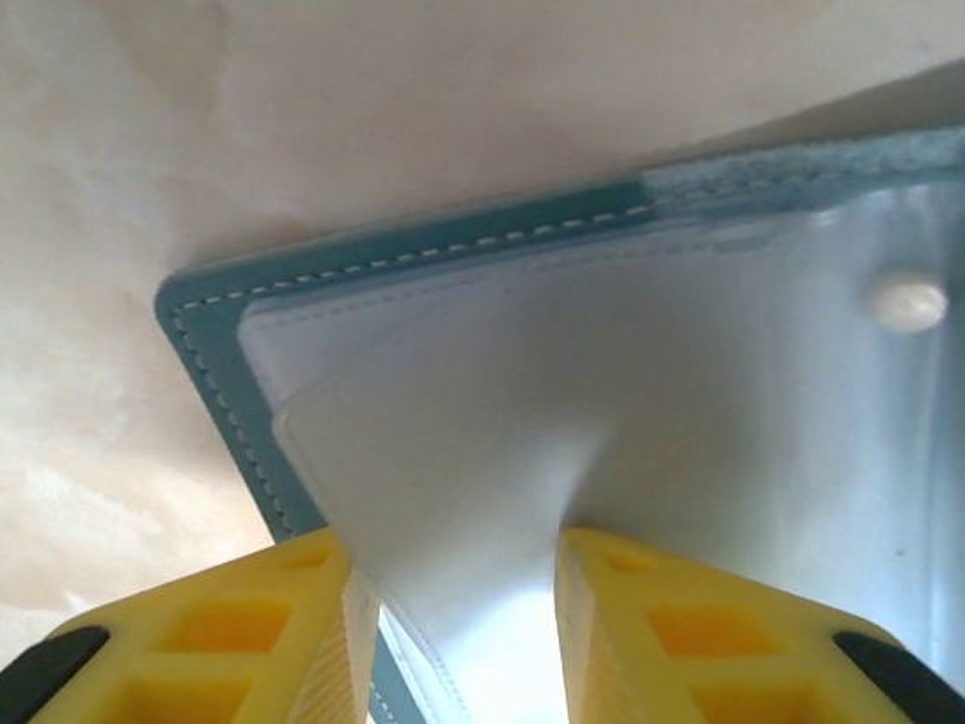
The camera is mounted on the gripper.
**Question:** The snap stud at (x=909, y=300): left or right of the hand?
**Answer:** From what I can see, right.

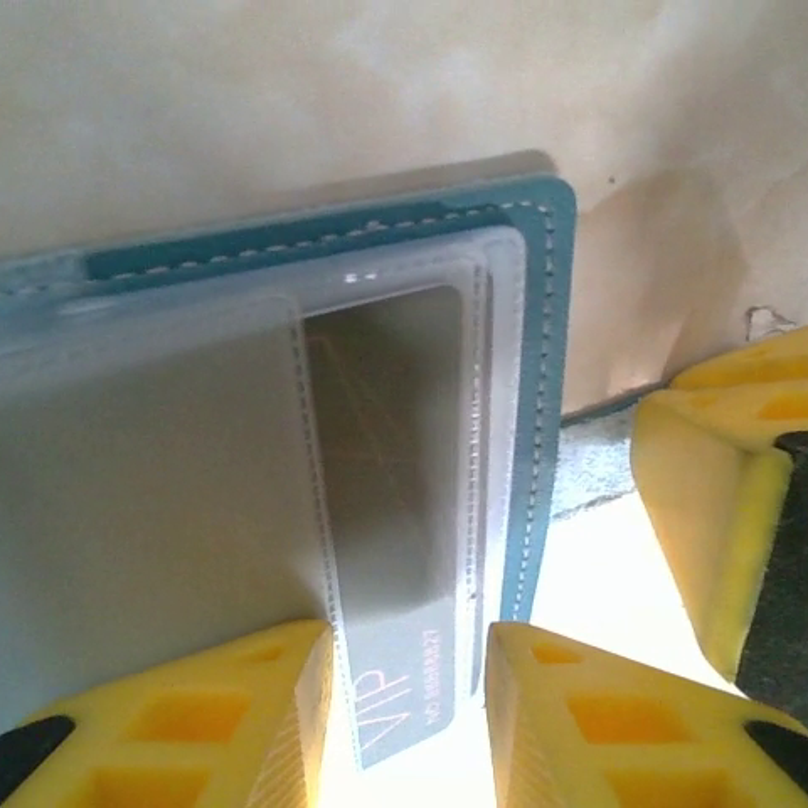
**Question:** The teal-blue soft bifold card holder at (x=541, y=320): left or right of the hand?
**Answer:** From what I can see, right.

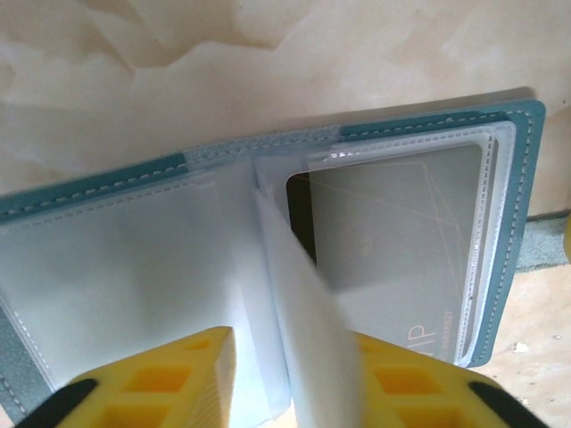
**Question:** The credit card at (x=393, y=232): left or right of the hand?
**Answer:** From what I can see, right.

